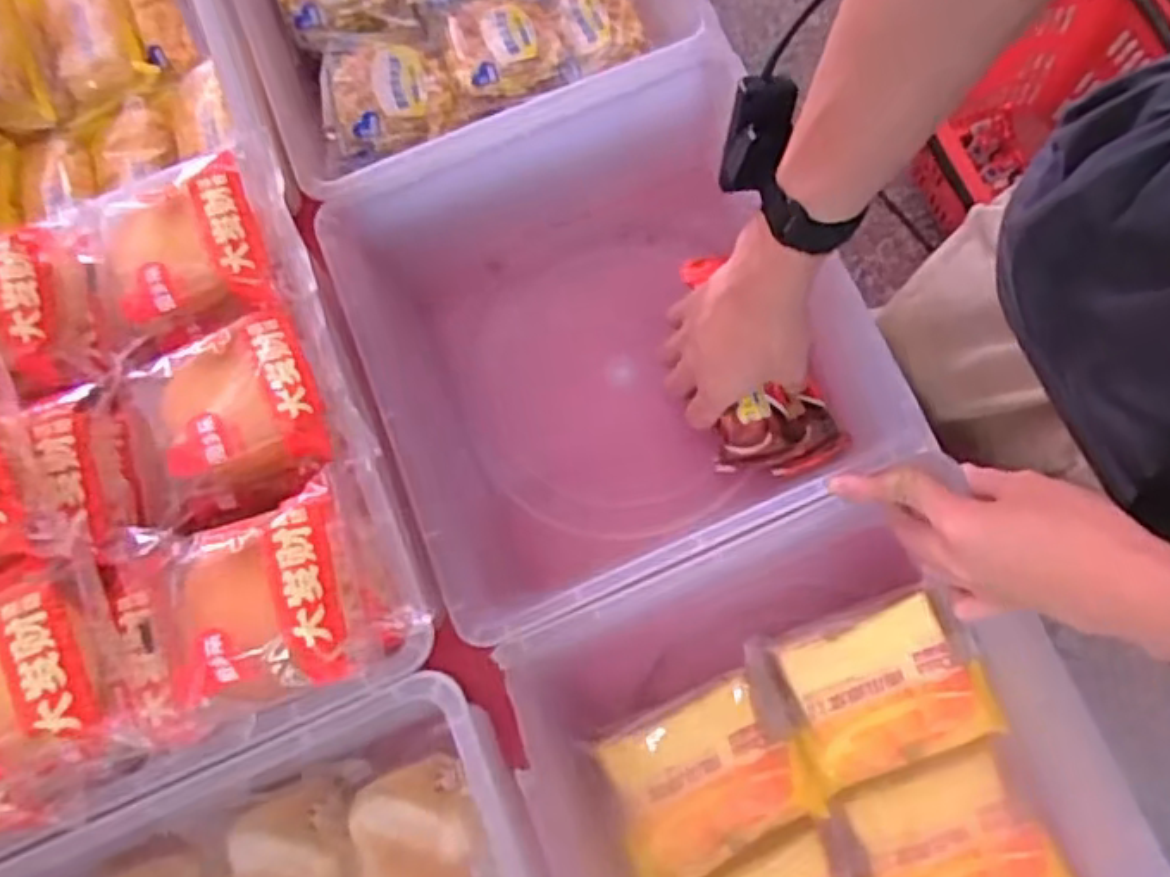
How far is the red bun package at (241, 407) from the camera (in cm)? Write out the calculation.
Edges: (133, 452), (319, 386)
Physical size ≈ 9.6 cm
Apparent size = sqrt((319 - 133)^2 + (452 - 386)^2) = 197 px
Focal length ≈ 960 px
Distance from the camera = focal length * physical size / apparent size = 960 * 9.6 / 197 = 46.8 cm
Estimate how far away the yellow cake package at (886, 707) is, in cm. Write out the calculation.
Edges: (798, 736), (980, 664)
Physical size ≈ 12.6 cm
Apparent size = sqrt((980 - 798)^2 + (736 - 664)^2) = 196 px
Distance from the camera = focal length * physical size / apparent size = 960 * 12.6 / 196 = 61.7 cm
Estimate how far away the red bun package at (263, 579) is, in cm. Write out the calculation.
Edges: (321, 476), (319, 687)
Physical size ≈ 9.2 cm
Apparent size = sqrt((321 - 319)^2 + (687 - 476)^2) = 211 px
Distance from the camera = focal length * physical size / apparent size = 960 * 9.2 / 211 = 41.9 cm
